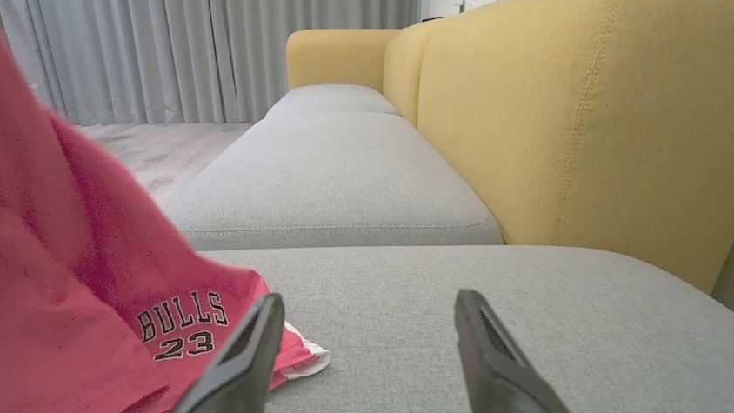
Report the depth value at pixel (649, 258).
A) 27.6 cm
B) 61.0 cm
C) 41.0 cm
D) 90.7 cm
B) 61.0 cm
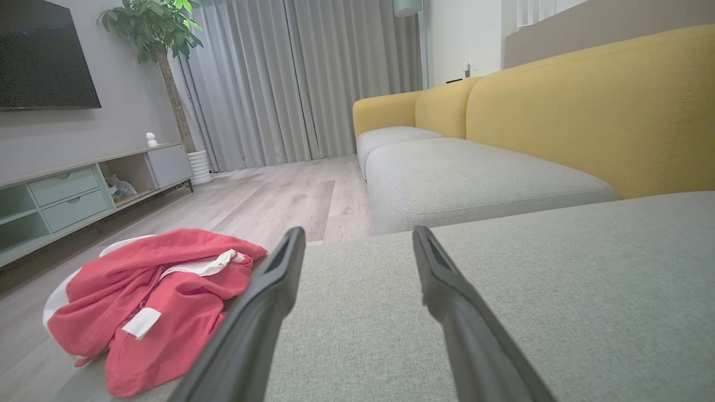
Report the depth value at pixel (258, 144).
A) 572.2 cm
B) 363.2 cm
B) 363.2 cm
